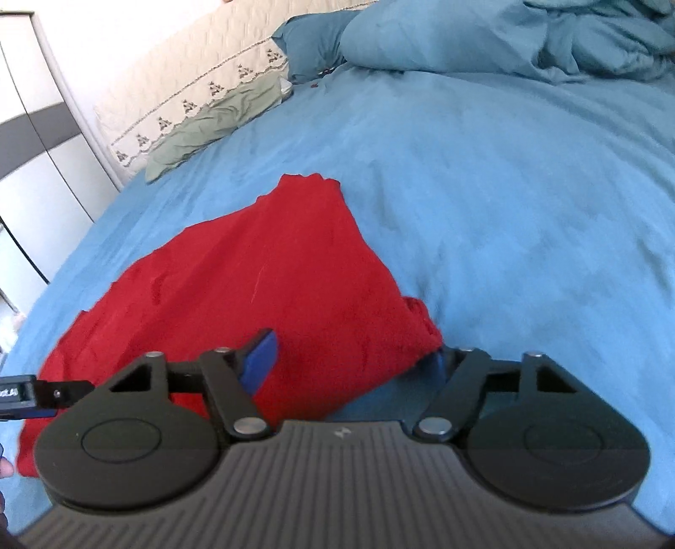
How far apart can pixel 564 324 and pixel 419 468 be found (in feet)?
0.309

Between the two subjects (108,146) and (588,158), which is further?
(108,146)

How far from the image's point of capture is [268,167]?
396mm

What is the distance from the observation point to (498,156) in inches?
7.87

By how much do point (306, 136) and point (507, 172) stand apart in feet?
1.090

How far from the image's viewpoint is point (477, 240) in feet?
0.524

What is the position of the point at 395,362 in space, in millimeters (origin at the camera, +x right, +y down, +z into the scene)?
(20, 36, 122)

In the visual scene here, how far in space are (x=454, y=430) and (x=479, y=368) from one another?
2.9 cm

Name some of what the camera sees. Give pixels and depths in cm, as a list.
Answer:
- bed (527, 190): 16.3 cm

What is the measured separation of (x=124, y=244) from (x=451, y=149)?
0.514 meters

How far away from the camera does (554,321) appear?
0.107 m

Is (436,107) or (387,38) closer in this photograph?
(436,107)

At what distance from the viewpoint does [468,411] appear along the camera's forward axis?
6.3 cm

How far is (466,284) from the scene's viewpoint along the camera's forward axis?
0.145 metres

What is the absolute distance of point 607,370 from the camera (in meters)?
0.082

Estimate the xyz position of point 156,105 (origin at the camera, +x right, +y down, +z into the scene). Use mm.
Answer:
(-932, -822, 1206)

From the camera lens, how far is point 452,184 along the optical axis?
20.4 cm
